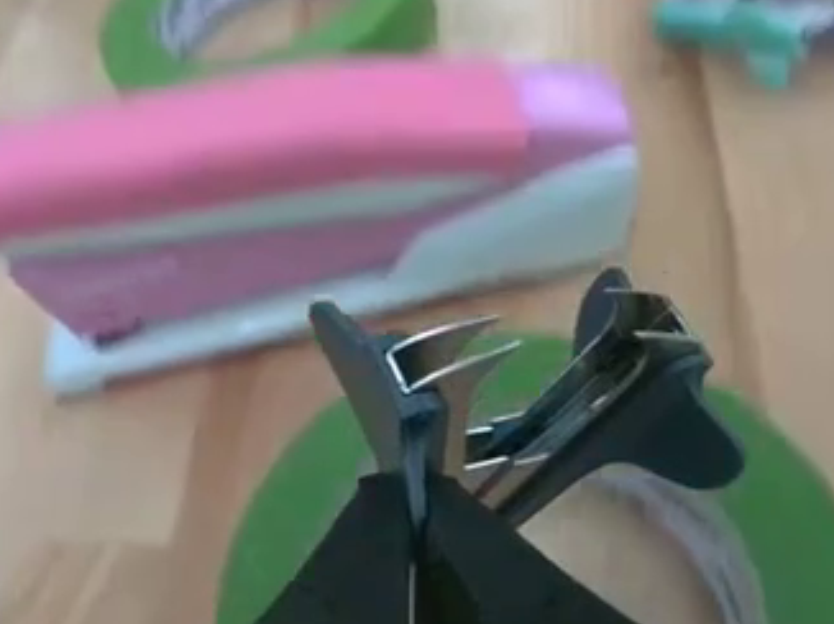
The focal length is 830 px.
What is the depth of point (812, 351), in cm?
18.6
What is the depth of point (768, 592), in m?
0.140
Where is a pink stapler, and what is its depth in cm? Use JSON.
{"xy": [377, 185], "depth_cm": 18.7}
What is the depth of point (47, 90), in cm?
34.2
